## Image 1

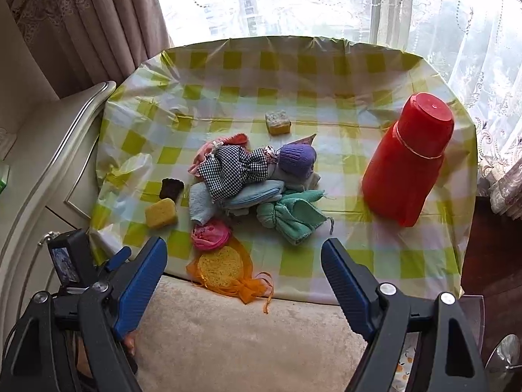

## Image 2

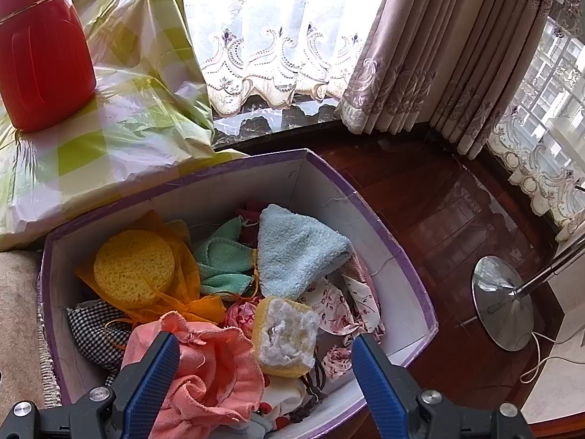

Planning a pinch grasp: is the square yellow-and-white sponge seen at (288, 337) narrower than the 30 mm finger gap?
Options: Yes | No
No
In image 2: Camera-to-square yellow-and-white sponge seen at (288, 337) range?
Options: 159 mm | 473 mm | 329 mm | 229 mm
229 mm
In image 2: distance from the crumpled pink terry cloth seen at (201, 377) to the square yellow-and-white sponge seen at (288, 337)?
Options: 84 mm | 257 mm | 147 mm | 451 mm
84 mm
